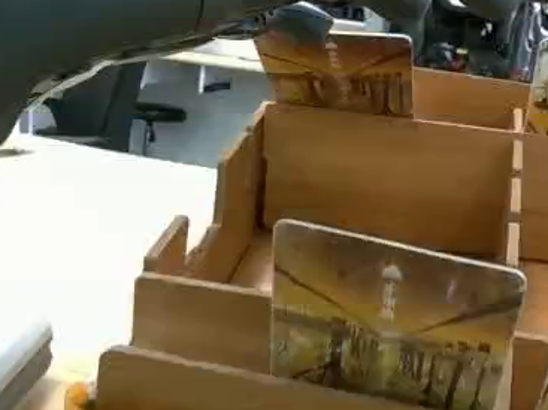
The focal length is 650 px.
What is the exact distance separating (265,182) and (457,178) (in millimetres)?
74

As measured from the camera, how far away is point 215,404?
152 millimetres

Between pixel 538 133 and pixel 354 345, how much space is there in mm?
125

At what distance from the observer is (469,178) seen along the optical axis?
23.0cm

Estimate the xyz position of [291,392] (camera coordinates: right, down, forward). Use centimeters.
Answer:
(0.5, 4.1, 14.6)

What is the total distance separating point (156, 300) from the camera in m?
0.172

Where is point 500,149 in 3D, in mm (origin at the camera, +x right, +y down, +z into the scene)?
(82, -20, 224)

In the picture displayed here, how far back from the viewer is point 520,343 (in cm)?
14.9

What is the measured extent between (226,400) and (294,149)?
0.114 m

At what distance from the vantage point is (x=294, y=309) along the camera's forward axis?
143 mm

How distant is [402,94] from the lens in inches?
8.75

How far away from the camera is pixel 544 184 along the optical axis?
0.732 ft

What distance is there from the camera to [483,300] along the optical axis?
123 millimetres

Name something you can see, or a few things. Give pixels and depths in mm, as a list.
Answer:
- yellowish hotel cards [397, 318]: 133 mm
